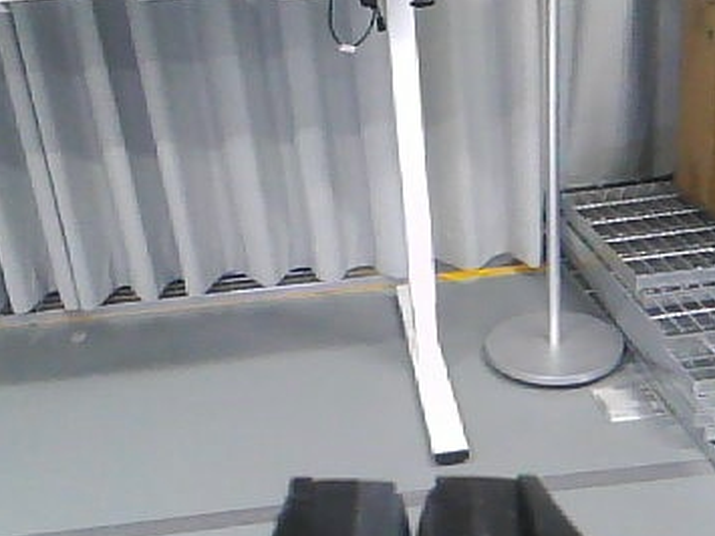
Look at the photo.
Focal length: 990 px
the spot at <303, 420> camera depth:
187.2 cm
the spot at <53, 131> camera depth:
215.5 cm
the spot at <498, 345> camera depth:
200.5 cm
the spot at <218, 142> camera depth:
222.9 cm
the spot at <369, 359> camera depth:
205.1 cm
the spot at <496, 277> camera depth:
234.3 cm
